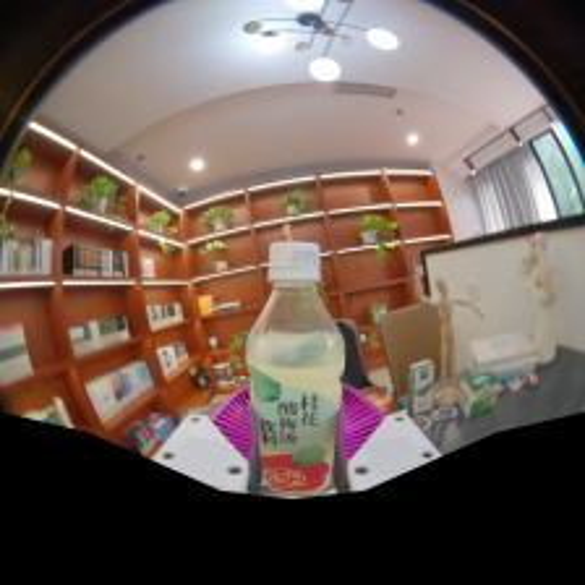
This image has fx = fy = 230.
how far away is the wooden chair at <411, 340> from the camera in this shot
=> 100.3 cm.
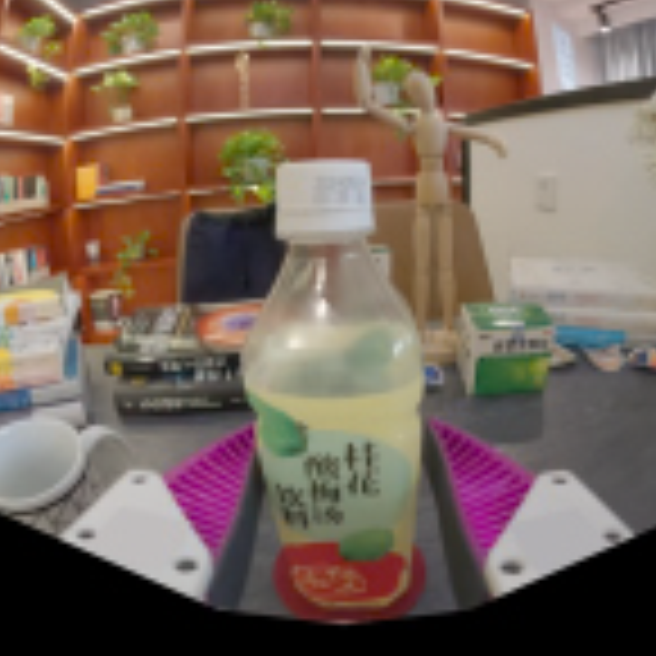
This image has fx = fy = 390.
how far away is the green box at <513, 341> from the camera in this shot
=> 33.9 cm.
